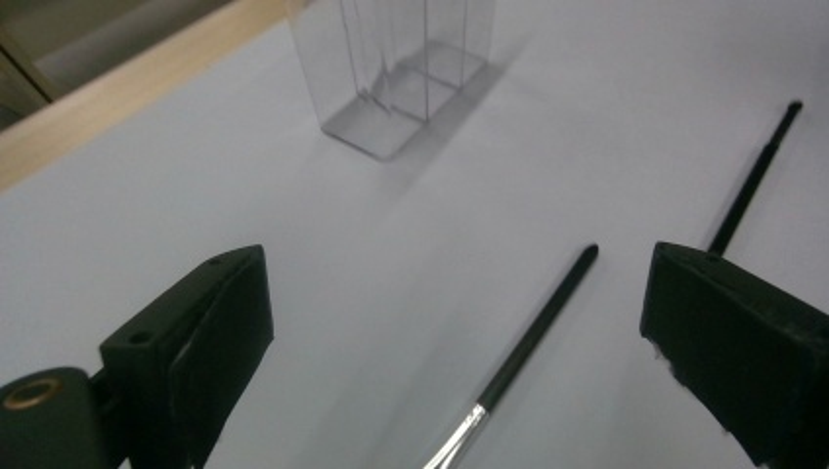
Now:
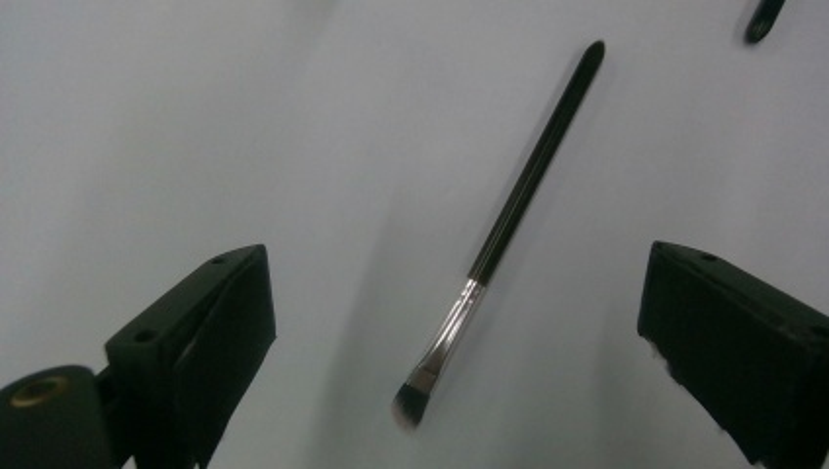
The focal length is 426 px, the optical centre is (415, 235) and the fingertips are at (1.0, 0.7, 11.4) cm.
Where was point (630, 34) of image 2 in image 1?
[618, 243]
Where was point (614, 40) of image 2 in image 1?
[606, 245]
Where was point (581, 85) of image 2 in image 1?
[579, 272]
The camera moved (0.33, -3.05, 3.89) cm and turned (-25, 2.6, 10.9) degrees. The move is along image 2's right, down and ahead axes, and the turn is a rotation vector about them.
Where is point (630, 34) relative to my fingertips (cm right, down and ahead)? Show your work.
In image 1: (618, 243)
Lens distortion: small
Corrected for the turn = (618, 243) rotated by (25, -2.6, -10.9) degrees = (595, 6)
Shift in x = 595 - 630 = -35 px
Pixels from centre = 595 - 415 = 180 px
Depth = (focal length · move right - pixels from centre · move ahead) / shift = (426 · 0.33 - 180 · 3.89) / (-35) = (140.58 - 700.2) / (-35) = -559.62 / (-35) = 16.0 cm
Right of the camera ≈ 8.2 cm
Down from the camera ≈ -7.7 cm
Offset = (right, down, depth) - fingertips = (8.2, -7.7, 16.0) - (1.0, 0.7, 11.4) = (7.2, -8.4, 4.6) cm
Between the fingers? no
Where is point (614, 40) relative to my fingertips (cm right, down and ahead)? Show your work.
In image 1: (606, 245)
Lens distortion: small
Corrected for the turn = (606, 245) rotated by (25, -2.6, -10.9) degrees = (582, 11)
Shift in x = 582 - 614 = -32 px
Pixels from centre = 582 - 415 = 167 px
Depth = (focal length · move right - pixels from centre · move ahead) / shift = (426 · 0.33 - 167 · 3.89) / (-32) = (140.58 - 649.63) / (-32) = -509.05 / (-32) = 15.9 cm
Right of the camera = (x - centre x) · depth / focal length = (614 - 415) · 15.9 / 426 = 7.4 cm
Down from the camera = (y - centre y) · depth / focal length = (40 - 235) · 15.9 / 426 = -7.3 cm
Offset = (right, down, depth) - fingertips = (7.4, -7.3, 15.9) - (1.0, 0.7, 11.4) = (6.4, -8.0, 4.5) cm
Between the fingers? no
